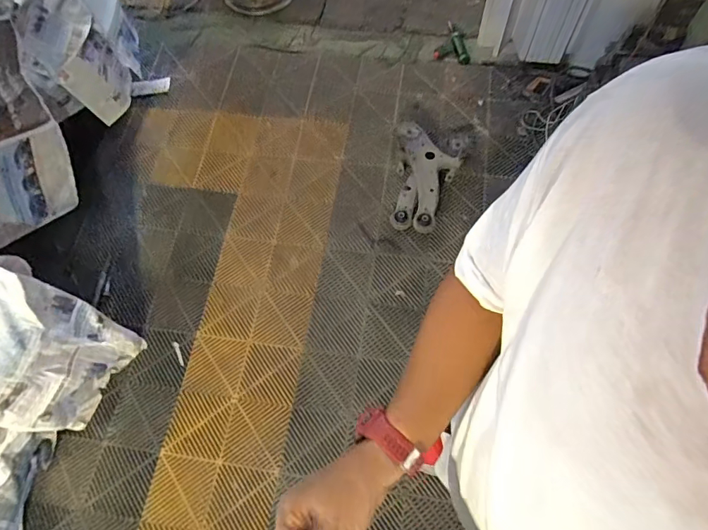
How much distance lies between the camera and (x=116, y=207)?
5.847 ft

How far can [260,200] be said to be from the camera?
1.868 metres

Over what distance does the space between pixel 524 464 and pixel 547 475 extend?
24 millimetres

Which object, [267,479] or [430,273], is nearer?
[267,479]

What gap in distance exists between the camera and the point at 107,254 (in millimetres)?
1787

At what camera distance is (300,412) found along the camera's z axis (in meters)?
1.525

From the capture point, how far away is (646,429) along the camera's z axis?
24.5 cm

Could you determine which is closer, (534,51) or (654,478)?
(654,478)

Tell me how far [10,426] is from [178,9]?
2.092 meters

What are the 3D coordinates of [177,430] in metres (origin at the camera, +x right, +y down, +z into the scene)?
(-0.583, 0.548, 1.506)

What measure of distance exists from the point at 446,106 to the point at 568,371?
196.6 cm

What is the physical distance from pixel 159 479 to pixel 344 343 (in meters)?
0.728

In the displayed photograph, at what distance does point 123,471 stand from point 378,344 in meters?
0.923

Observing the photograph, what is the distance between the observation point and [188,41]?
2373 mm

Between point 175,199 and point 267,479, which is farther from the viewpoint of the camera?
point 175,199

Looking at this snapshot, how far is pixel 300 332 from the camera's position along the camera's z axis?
1646 millimetres

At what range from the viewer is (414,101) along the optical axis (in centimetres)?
208.2

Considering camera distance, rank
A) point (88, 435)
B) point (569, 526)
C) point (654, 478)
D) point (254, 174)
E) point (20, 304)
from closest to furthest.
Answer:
point (654, 478)
point (569, 526)
point (20, 304)
point (88, 435)
point (254, 174)

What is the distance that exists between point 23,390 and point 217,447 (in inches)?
22.89

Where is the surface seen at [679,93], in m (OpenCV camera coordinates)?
(0.159, -0.084, 0.223)

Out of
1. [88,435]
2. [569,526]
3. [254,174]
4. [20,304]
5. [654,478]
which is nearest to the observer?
[654,478]

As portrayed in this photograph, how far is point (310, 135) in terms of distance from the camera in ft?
6.918

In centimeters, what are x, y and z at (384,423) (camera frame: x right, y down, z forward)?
(3.0, 15.6, 44.8)
